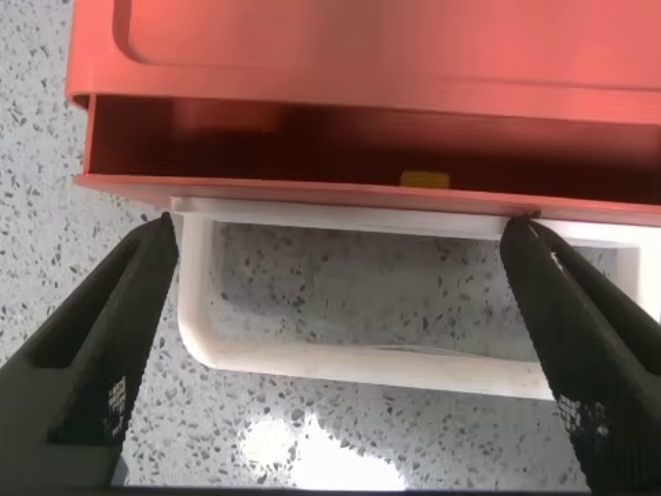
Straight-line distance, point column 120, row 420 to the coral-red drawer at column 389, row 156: 12.8 centimeters.
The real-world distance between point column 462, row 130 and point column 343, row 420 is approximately 12.2 centimeters.
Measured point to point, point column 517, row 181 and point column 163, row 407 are 16.9 centimeters apart.
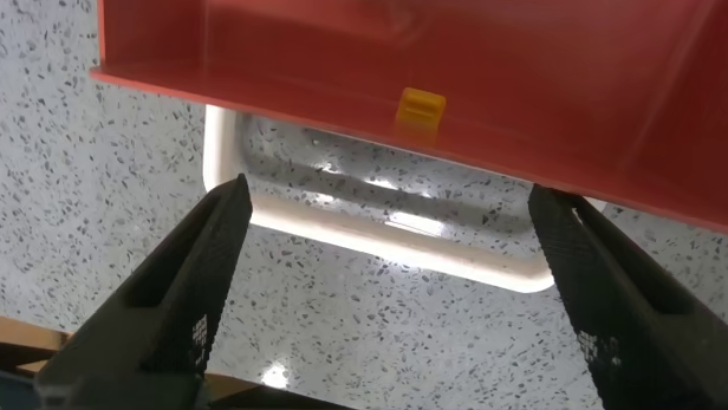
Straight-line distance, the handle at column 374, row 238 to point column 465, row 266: 4.0 centimeters.
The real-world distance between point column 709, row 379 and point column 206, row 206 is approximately 11.2 centimeters.
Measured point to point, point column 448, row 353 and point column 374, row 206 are 9.6 centimeters apart.
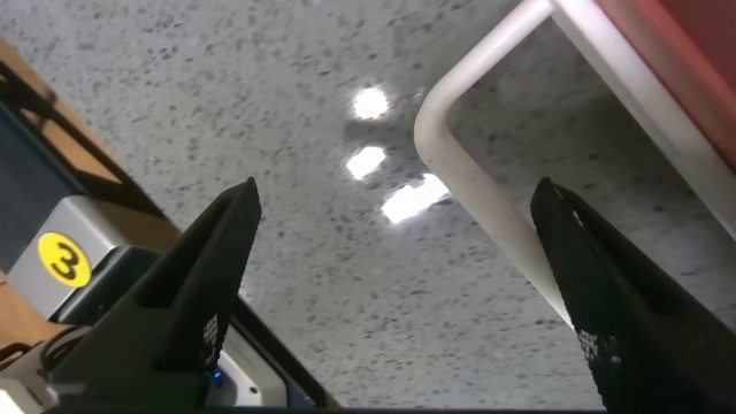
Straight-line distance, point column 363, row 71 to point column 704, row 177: 12.4 centimeters.
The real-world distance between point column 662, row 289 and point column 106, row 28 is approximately 23.7 centimeters.
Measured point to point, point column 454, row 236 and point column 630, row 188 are 6.7 centimeters apart.
